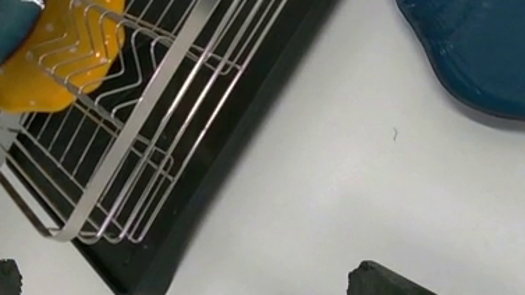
Left or right: which way must the jaws travel to line up with the blue plate near (513,2)? right
How deep is the blue plate near (513,2) relative to the fingertips, in the gripper's pointing direction? (Unit: m) Leave out the unit. 0.246
